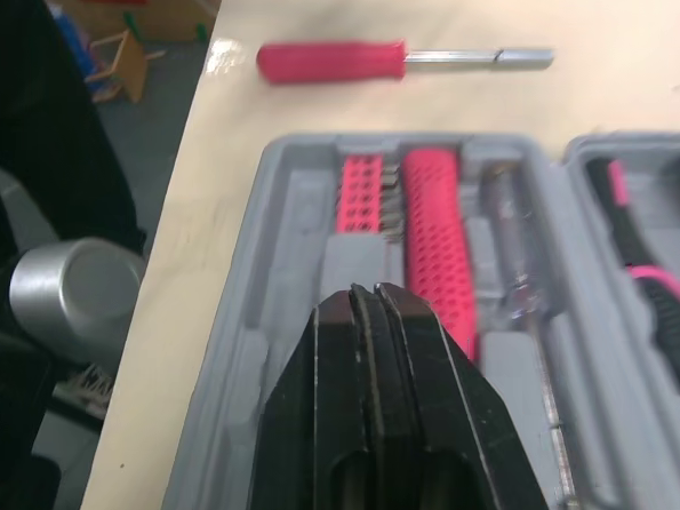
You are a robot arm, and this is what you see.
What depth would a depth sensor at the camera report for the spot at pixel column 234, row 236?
Relative to the camera, the spot at pixel column 234, row 236 sits at a depth of 19.1 centimetres.
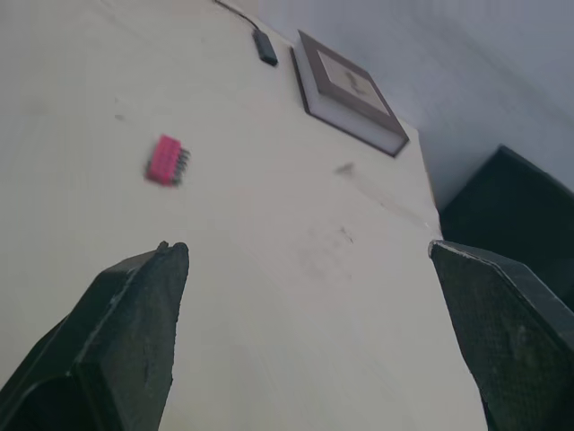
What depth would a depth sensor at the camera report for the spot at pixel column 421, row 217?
Relative to the camera, the spot at pixel column 421, row 217 sits at a depth of 42.4 centimetres.
